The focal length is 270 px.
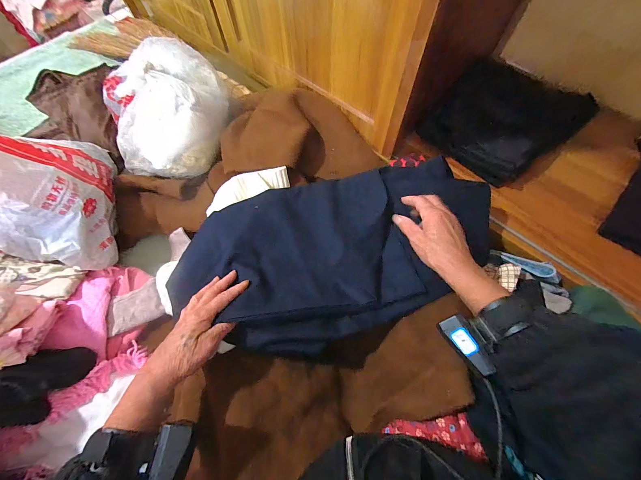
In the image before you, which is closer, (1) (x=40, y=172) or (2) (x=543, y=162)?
(1) (x=40, y=172)

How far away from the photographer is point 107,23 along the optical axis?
3.318ft

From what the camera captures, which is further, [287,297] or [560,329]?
[287,297]

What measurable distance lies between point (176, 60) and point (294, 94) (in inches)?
10.07

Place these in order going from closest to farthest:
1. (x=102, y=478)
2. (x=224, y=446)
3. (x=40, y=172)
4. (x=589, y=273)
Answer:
(x=102, y=478), (x=224, y=446), (x=40, y=172), (x=589, y=273)

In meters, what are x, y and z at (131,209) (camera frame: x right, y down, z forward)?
(-0.420, -0.068, 0.599)

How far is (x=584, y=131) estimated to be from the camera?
0.621 meters

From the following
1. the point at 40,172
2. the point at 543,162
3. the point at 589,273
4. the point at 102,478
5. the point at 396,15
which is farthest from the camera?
the point at 543,162

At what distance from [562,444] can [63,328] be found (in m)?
0.717

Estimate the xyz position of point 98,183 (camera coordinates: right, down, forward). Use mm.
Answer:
(-437, -111, 531)

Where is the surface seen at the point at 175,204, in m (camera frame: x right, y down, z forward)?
(-0.311, -0.077, 0.579)

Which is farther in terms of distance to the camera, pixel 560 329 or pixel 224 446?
pixel 224 446

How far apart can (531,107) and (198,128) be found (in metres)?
0.679

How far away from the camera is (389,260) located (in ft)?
1.389

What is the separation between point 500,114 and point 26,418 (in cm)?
97.3

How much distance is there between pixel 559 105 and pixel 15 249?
3.605ft

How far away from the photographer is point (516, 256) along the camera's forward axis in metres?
0.511

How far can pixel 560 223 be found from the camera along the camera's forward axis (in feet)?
1.733

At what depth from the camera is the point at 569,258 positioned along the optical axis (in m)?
0.507

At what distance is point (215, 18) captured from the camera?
68.3cm

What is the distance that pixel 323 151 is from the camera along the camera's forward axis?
60.6 cm

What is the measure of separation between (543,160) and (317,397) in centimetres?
62.7

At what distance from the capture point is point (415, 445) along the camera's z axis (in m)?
0.292
